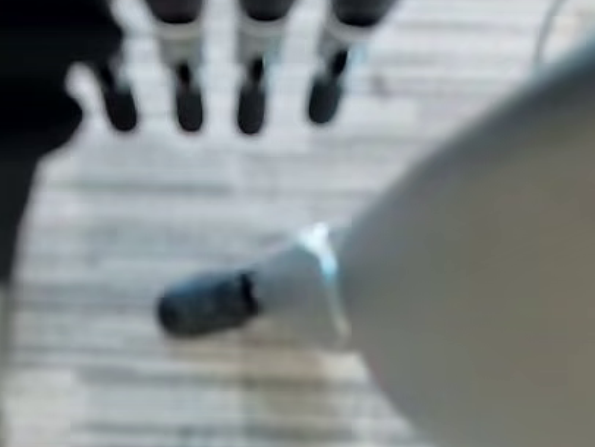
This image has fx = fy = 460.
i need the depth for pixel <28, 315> 51.9 centimeters
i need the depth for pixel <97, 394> 51.1 centimeters
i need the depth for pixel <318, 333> 22.3 centimeters
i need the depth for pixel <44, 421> 50.0 centimeters
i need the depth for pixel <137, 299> 53.4 centimeters
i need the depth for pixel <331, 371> 54.0 centimeters
